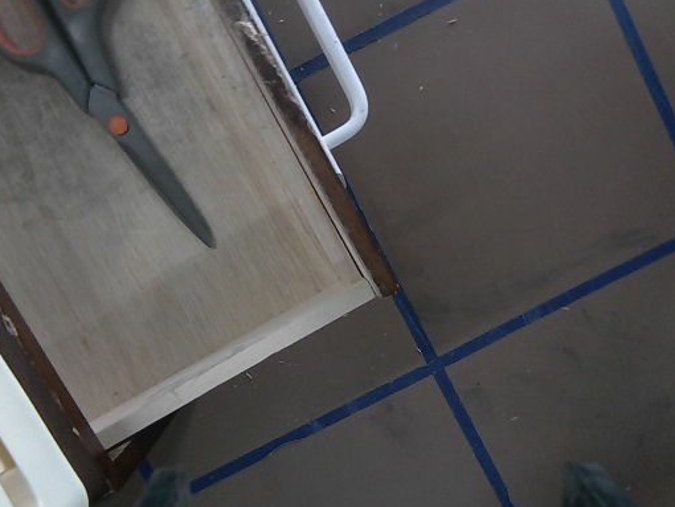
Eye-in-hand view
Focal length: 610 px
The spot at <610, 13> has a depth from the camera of 18 inches.
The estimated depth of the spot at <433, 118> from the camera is 18 inches.
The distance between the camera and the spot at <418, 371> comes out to 19 inches.
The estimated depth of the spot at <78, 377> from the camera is 13 inches.
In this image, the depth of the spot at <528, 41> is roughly 18 inches.
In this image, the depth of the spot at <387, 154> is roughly 18 inches.
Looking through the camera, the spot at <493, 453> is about 19 inches away.
